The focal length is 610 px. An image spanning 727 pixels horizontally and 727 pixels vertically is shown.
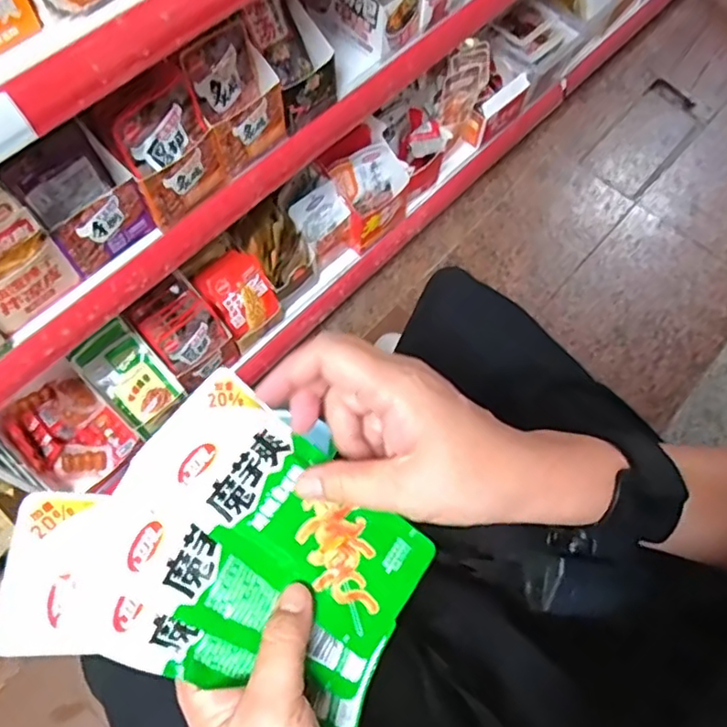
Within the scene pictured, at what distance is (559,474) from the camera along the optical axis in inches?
11.22

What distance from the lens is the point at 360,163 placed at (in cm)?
96.9

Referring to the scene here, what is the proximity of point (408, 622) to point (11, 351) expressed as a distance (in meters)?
0.473

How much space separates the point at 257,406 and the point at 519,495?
0.138m

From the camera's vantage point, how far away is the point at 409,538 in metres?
0.328

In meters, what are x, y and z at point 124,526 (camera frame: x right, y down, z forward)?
(-0.110, 0.075, 0.281)

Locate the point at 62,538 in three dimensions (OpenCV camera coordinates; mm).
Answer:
(-135, 79, 273)

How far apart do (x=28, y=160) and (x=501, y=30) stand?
84.5cm

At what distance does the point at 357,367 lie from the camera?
0.287 m

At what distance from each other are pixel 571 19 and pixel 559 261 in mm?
437

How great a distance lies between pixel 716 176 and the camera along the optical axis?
3.997 ft

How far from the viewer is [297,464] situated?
1.038 feet

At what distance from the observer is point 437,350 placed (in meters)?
0.585

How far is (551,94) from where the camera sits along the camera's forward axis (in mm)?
1182

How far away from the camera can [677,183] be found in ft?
4.067

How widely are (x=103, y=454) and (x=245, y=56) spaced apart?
1.847 ft

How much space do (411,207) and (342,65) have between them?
0.293 metres

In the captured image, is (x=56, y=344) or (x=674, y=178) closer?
(x=56, y=344)

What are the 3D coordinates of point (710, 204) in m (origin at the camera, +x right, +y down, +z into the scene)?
(0.686, -0.314, 1.205)

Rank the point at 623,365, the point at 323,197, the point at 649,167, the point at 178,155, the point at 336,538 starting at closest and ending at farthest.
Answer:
the point at 336,538
the point at 178,155
the point at 323,197
the point at 623,365
the point at 649,167

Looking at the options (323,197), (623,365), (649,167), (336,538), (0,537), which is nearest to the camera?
(336,538)

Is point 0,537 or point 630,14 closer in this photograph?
point 0,537

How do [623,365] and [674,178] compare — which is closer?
[623,365]
